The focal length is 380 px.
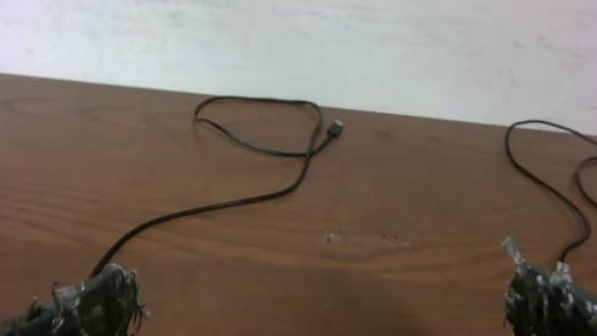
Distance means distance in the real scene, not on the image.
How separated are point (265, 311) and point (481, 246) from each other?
0.22 metres

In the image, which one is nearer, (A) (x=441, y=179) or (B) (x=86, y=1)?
(A) (x=441, y=179)

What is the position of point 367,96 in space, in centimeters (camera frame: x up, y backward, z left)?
(11.3, -60.3, -11.1)

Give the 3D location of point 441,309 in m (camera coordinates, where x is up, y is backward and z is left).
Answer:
(-0.112, -0.298, -0.114)

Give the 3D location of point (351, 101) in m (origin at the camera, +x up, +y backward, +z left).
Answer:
(0.107, -0.610, -0.086)

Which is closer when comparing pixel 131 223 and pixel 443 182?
pixel 131 223

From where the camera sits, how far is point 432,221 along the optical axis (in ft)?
1.28

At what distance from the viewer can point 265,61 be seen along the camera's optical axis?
0.59 metres

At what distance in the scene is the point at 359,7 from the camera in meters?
0.54

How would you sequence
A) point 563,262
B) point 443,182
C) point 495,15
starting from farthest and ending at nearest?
1. point 495,15
2. point 443,182
3. point 563,262

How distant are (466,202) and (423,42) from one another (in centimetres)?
26.0

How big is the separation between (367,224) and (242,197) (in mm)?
133

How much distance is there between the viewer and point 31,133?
479 mm

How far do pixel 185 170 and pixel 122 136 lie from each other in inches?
4.63

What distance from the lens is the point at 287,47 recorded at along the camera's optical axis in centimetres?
57.3

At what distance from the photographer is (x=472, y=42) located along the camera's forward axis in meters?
0.55

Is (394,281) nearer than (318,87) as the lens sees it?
Yes

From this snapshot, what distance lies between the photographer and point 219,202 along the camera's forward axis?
1.286 feet

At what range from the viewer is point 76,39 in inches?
23.34

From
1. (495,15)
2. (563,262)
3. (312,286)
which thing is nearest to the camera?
(312,286)

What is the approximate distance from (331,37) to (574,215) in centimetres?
38.8

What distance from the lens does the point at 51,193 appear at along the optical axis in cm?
38.5

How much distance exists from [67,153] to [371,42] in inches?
16.83
